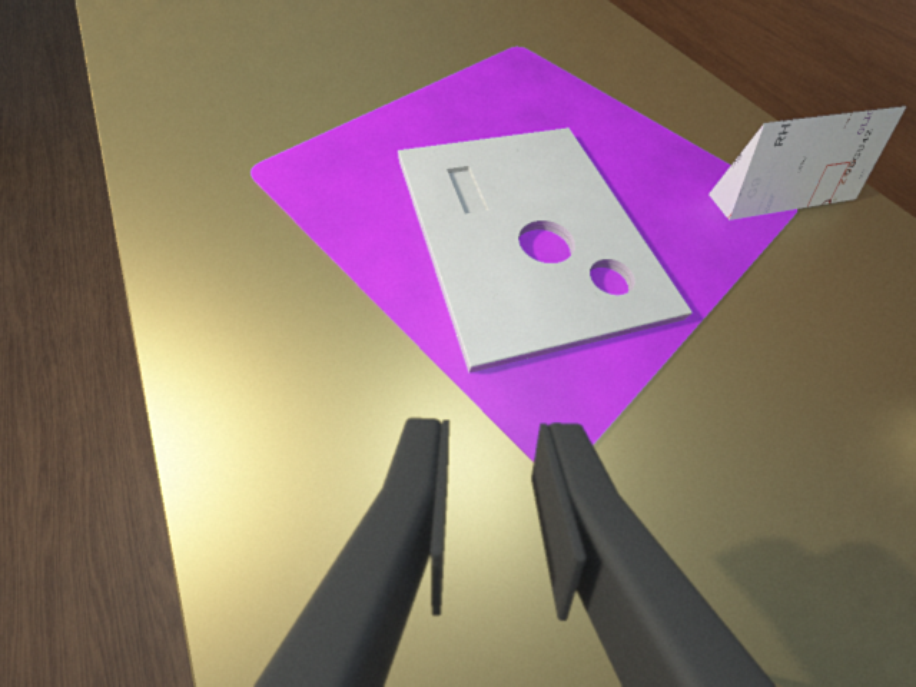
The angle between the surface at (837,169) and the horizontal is 64°.
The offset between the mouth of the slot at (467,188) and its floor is 0.4cm.
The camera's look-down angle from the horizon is 62°.
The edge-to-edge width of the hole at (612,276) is 3.1cm.
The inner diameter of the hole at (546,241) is 4.0cm.
